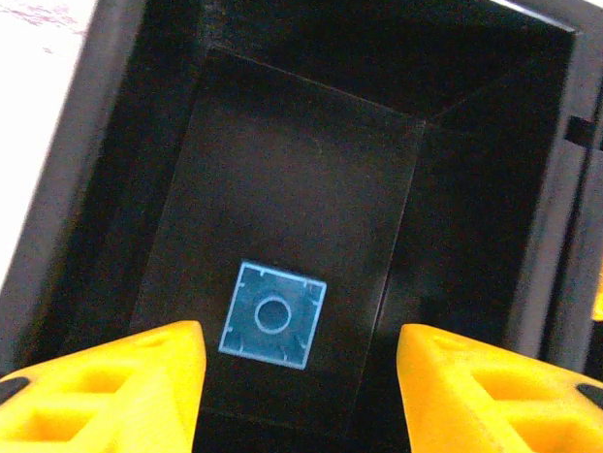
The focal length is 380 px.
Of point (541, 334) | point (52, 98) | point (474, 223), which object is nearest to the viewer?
point (541, 334)

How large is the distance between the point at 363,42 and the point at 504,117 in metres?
0.05

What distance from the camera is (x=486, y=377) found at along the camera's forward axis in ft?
0.23

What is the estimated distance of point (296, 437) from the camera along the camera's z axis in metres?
0.15

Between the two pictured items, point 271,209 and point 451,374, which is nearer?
point 451,374

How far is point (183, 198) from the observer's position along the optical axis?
0.15m

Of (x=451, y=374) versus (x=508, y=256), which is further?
(x=508, y=256)

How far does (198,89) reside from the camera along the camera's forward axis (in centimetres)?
15.2

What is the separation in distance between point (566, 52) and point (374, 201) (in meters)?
0.08

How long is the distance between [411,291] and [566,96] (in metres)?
0.08

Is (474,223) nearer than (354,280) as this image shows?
Yes

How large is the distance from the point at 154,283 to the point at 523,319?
12.5 cm

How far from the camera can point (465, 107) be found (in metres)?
0.14

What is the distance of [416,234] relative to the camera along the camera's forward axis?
151 mm

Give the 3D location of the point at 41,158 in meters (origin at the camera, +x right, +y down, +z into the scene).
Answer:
(-0.102, -0.026, 0.146)

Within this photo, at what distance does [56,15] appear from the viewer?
0.15 metres

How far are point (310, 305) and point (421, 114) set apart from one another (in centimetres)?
9.5

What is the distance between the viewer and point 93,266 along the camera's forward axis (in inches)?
3.74

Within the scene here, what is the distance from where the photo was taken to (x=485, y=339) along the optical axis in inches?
3.92

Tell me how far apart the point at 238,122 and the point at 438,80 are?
78 millimetres

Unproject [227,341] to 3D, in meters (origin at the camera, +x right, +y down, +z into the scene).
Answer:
(-0.026, 0.040, 0.133)

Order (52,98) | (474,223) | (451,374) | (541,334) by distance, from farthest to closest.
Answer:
(52,98)
(474,223)
(541,334)
(451,374)

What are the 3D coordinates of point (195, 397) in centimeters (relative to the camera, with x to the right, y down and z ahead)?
(-2.5, 4.0, 8.9)
